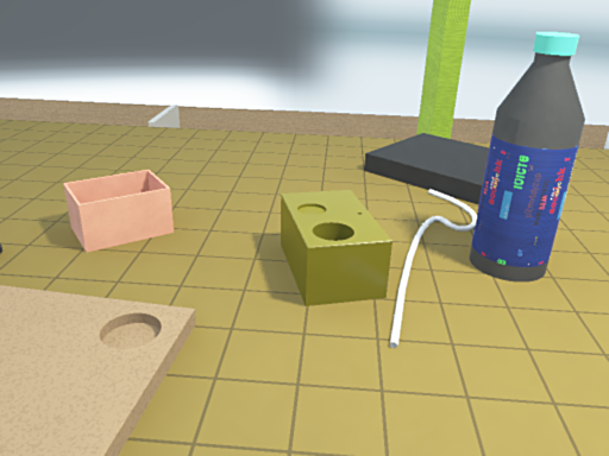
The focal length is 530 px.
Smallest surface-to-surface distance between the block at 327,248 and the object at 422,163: 17.7 cm
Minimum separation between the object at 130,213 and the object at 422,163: 28.4 cm
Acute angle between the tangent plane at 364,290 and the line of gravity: 0 deg
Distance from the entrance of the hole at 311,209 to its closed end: 0.3 cm
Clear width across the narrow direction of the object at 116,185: 5.8 cm
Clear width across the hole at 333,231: 3.3 cm
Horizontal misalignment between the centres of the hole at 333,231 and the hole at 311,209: 4.6 cm
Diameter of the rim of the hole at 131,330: 4.0 cm
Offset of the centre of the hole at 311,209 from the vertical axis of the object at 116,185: 19.4 cm
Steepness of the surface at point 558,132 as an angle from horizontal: 90 deg
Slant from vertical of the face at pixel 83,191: 0 deg
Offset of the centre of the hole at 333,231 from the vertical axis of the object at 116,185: 22.5 cm
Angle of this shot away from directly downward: 65 deg
